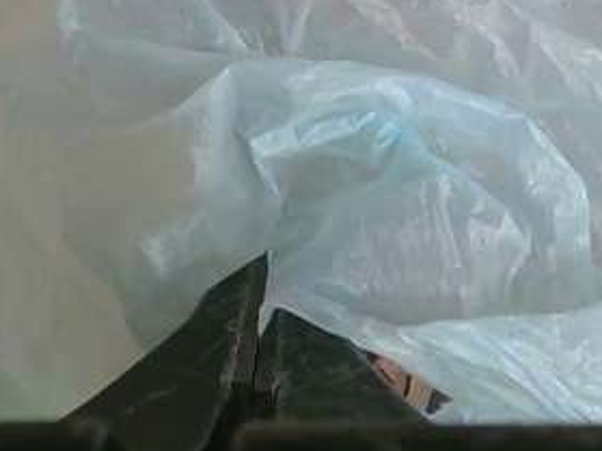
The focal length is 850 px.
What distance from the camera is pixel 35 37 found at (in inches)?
6.37

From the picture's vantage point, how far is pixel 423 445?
3.5 cm

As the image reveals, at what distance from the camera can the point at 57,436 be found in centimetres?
3.6

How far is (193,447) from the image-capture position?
0.226ft

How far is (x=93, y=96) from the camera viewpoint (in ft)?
0.52

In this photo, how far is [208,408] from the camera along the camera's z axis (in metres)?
0.08

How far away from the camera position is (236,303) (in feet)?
0.38

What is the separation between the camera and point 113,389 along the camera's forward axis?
0.292 feet
